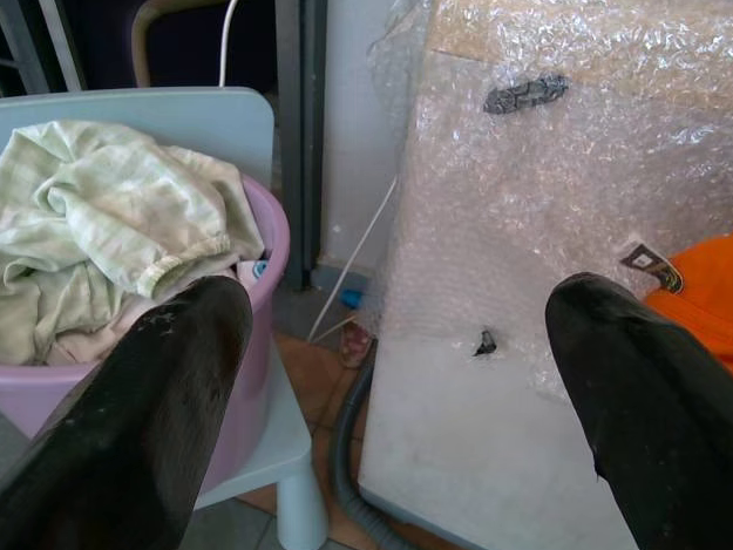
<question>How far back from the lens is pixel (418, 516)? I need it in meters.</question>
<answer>Somewhere near 0.77 m.</answer>
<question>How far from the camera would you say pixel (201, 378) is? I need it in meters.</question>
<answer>Roughly 0.08 m.</answer>
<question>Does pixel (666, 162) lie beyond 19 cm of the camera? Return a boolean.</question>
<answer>True</answer>
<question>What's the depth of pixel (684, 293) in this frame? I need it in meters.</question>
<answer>I'd estimate 0.26 m.</answer>
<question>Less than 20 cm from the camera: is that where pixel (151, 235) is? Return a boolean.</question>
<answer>False</answer>
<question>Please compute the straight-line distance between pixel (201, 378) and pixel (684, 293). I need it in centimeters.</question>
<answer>Somewhere around 27 cm.</answer>
